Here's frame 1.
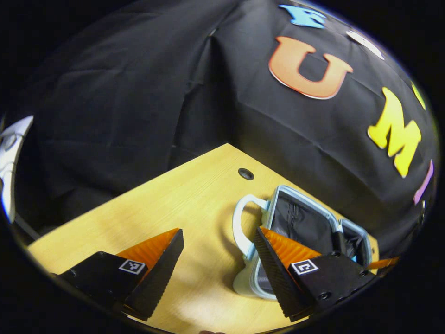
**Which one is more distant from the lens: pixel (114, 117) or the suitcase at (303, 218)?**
Pixel (114, 117).

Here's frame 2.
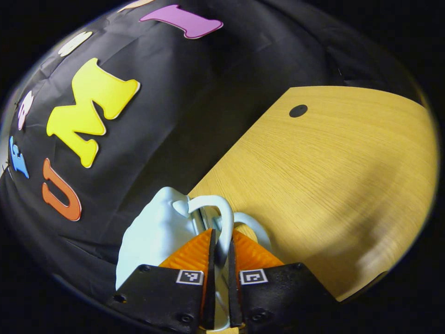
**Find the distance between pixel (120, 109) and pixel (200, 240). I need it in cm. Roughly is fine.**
42 cm.

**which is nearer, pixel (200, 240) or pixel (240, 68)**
Pixel (200, 240).

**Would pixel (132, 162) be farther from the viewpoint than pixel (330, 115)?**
Yes.

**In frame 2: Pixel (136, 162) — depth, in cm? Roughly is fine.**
39 cm.

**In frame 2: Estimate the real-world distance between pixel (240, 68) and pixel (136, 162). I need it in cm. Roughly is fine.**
46 cm.

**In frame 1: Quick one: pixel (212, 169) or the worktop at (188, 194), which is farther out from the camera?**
Pixel (212, 169).

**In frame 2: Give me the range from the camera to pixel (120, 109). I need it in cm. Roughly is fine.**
31 cm.

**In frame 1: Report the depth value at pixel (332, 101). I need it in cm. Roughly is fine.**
35 cm.

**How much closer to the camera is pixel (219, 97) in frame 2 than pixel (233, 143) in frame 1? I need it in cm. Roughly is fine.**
20 cm.

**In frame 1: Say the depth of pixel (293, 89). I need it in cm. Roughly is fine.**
40 cm.

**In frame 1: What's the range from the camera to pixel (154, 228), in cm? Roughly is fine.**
18 cm.

